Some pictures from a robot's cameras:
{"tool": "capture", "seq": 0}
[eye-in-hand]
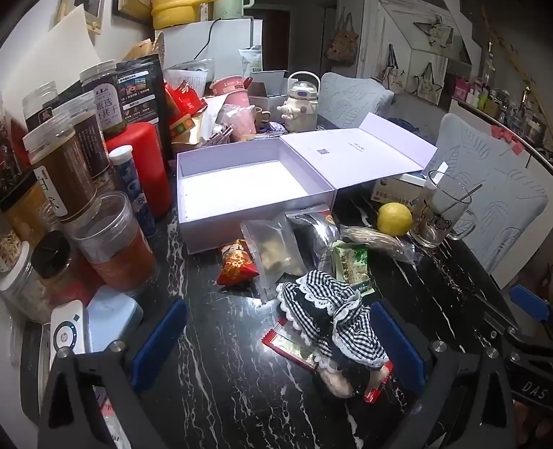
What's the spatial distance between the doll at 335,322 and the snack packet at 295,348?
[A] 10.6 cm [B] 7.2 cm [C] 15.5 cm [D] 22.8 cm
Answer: [B] 7.2 cm
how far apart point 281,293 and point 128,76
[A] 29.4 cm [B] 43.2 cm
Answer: [B] 43.2 cm
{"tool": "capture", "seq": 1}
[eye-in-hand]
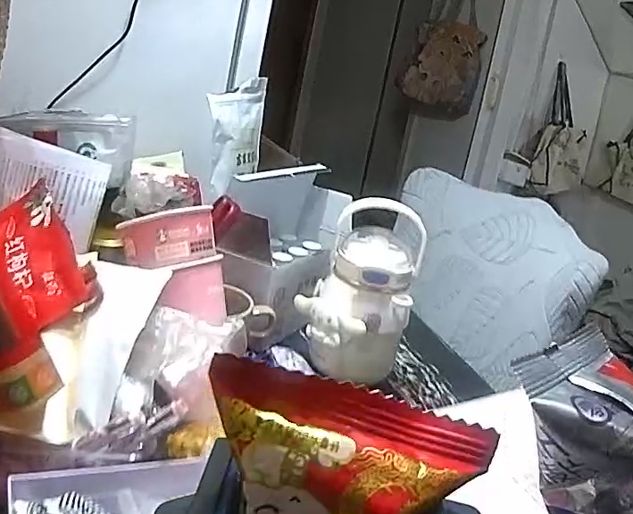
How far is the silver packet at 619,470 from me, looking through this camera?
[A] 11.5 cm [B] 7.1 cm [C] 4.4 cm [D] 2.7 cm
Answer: [A] 11.5 cm
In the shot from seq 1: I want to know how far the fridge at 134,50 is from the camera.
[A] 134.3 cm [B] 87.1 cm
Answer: [B] 87.1 cm
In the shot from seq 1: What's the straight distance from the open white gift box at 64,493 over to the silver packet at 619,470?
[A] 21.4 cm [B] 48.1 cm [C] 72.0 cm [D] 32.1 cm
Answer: [D] 32.1 cm
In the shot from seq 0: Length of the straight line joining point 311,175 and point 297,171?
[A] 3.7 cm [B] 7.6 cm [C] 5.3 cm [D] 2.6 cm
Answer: [C] 5.3 cm
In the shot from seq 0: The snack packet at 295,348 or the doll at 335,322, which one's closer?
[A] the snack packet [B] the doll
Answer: [B] the doll
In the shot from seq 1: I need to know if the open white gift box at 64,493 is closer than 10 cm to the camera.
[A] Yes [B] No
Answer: [B] No
